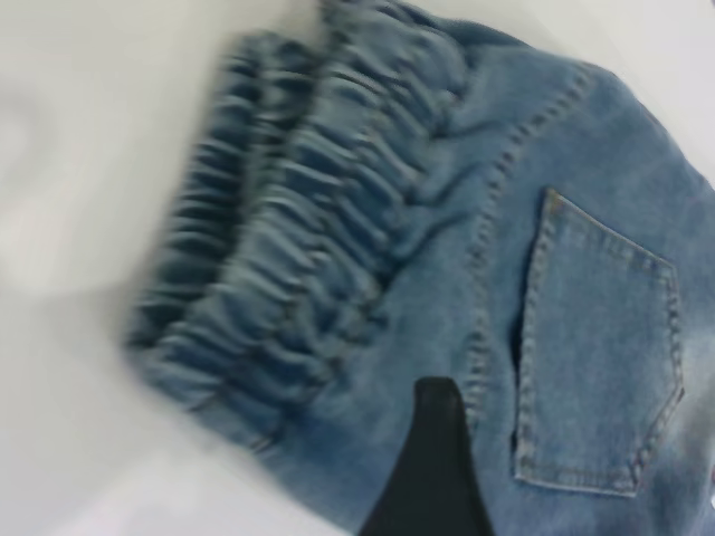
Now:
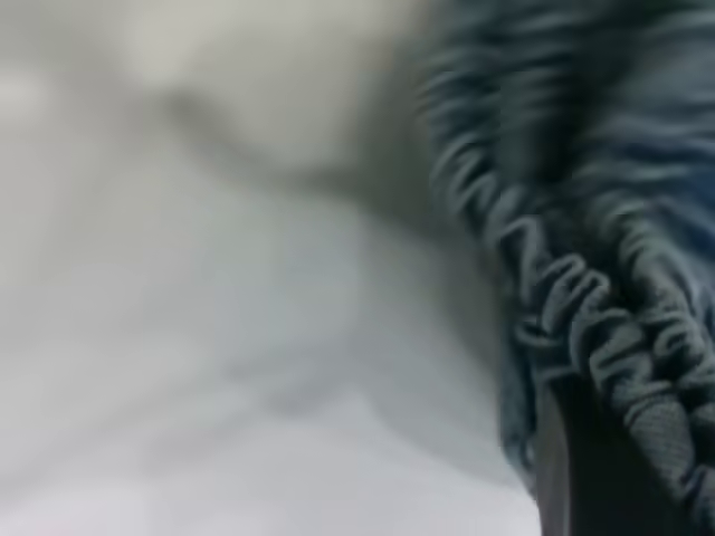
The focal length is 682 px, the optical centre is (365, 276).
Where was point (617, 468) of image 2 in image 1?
on the gripper
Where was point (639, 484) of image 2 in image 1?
on the gripper
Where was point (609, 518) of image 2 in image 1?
on the gripper
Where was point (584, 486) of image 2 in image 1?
on the gripper
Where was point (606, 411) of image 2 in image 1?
on the gripper
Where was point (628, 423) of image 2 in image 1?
on the gripper
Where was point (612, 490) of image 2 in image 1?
on the gripper
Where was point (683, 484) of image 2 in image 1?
on the gripper
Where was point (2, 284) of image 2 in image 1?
out of view
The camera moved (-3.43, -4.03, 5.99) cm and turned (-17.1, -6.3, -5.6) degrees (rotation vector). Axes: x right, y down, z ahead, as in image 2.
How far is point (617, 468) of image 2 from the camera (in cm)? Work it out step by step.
In image 1: it moves with the camera, so can't triangulate
Depth by eye ≈ 9.5 cm
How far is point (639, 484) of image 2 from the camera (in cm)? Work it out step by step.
In image 1: it moves with the camera, so can't triangulate
Depth by eye ≈ 9.3 cm
